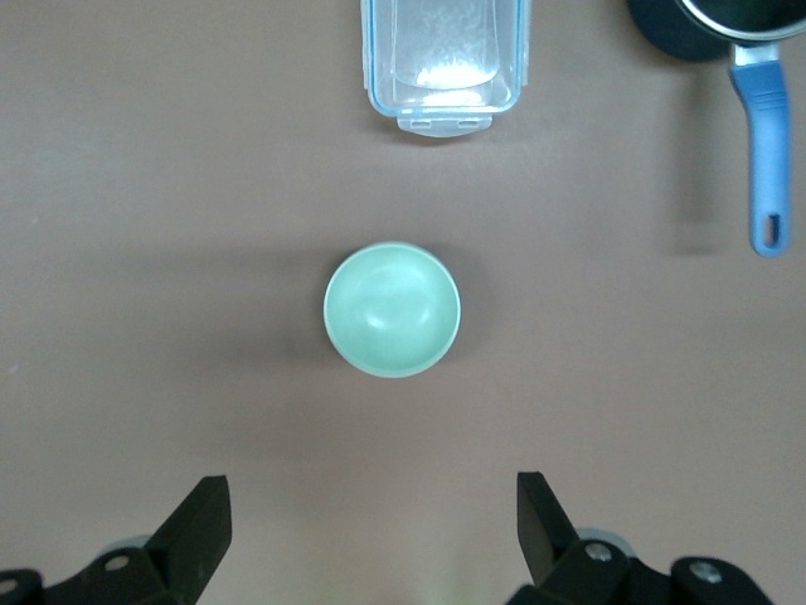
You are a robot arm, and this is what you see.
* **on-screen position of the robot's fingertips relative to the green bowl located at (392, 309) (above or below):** Below
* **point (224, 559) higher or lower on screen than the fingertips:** Lower
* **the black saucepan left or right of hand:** Right
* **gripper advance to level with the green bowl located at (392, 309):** 35.7 cm
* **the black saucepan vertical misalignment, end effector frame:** Up: 25.6 cm
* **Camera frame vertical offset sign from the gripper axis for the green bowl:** Up
